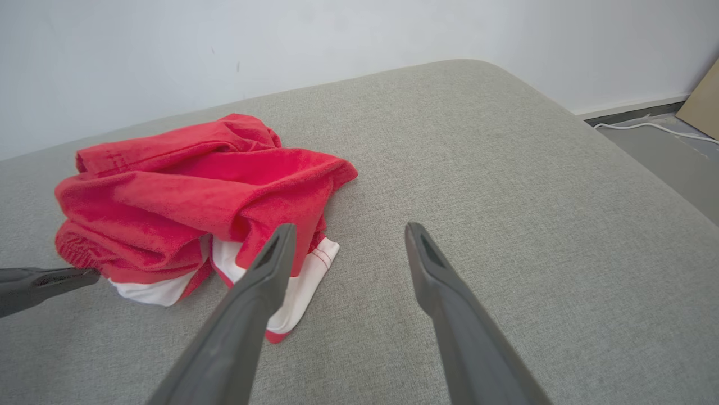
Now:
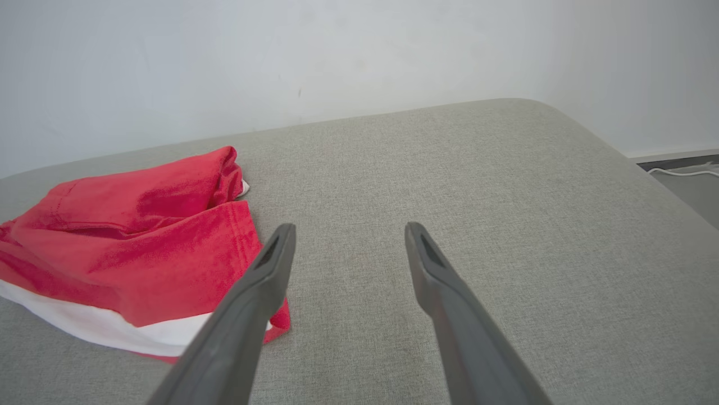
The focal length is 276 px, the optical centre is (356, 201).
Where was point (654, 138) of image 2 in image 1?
[596, 94]
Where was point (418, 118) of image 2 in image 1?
[361, 85]
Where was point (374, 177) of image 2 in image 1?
[313, 147]
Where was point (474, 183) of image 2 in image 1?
[415, 144]
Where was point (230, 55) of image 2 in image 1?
[152, 30]
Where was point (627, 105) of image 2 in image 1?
[569, 62]
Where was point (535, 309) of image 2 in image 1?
[474, 261]
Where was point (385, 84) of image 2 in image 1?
[329, 53]
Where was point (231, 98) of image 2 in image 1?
[162, 79]
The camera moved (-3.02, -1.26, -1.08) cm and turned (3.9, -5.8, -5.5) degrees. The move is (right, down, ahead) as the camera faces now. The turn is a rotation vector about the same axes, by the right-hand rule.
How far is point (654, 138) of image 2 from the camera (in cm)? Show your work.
Match in image 1: (596, 94)
Lens distortion: too large to triangulate
Depth by eye ≈ 69.8 cm
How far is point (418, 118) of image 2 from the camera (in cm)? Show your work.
Match in image 1: (361, 85)
Lens distortion: small
Without the rotation = (361, 85) rotated by (-3.9, 5.8, 5.5) degrees = (399, 108)
Parallax in x = 399 - 418 = -19 px
Pixels from centre = 399 - 356 = 43 px
Depth = (focal length * move right - pixels from centre * move ahead) / parallax = (276 * (-3.02) - 43 * (-1.08)) / (-19) = (-833.52 - (-46.44)) / (-19) = -787.08 / (-19) = 41.4 cm
